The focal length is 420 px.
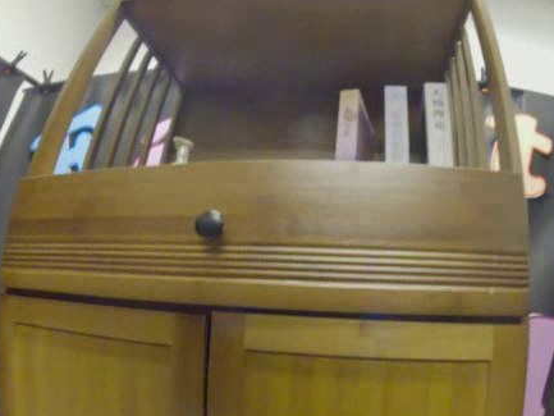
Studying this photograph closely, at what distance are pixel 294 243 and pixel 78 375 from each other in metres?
0.262

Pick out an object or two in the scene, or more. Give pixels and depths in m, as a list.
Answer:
- shoe cabinet (261, 328): 0.326 m

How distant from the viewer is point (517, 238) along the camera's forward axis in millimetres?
308

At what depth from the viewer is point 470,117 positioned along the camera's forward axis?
553 millimetres

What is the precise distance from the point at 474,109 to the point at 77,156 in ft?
3.178

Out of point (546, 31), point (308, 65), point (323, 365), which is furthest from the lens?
point (546, 31)

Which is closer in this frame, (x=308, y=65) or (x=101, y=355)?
(x=101, y=355)

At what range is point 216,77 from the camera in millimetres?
884

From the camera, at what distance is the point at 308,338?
0.315 meters

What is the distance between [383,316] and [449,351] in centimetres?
6.4

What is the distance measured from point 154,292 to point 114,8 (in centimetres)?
63.0

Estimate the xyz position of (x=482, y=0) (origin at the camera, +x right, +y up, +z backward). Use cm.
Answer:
(29.0, 38.7, -50.3)

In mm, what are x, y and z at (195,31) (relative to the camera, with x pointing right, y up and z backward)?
(-173, 405, -741)

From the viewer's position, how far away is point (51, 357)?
1.165 ft

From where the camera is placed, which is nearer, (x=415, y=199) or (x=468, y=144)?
(x=415, y=199)

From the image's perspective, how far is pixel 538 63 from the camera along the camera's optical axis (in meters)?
1.344

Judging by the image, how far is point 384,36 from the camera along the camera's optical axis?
692 millimetres

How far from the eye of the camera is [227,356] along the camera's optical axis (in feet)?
1.064
